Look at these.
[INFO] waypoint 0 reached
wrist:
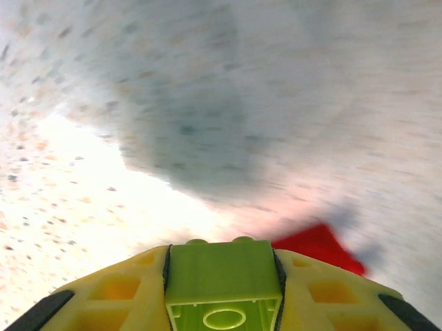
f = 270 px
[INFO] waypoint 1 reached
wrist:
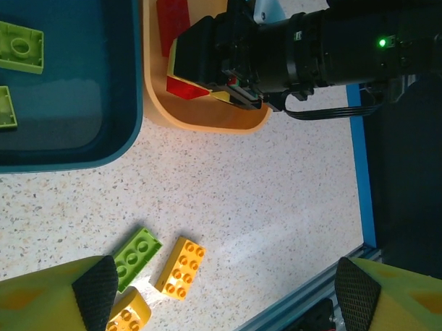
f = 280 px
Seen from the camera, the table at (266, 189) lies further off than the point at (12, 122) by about 8 inches.
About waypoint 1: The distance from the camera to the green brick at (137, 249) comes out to 12 inches.
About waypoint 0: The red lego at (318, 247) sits 5 inches from the camera.
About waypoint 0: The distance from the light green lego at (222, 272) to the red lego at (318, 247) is 3 inches.
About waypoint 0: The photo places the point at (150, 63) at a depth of 3 inches.
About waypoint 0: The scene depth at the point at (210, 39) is 3 inches.
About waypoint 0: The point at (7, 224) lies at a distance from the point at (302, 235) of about 5 inches.
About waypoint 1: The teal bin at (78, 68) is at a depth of 11 inches.
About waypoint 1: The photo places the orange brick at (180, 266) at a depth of 13 inches.
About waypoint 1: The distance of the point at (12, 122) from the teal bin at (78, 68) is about 3 inches.
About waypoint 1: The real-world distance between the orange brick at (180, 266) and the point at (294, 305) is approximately 10 inches.
